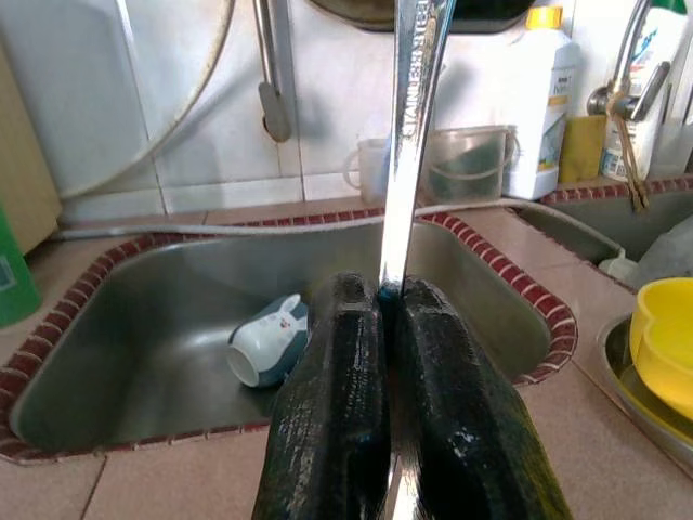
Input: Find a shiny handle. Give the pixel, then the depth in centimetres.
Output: (x=409, y=140), 8.8cm
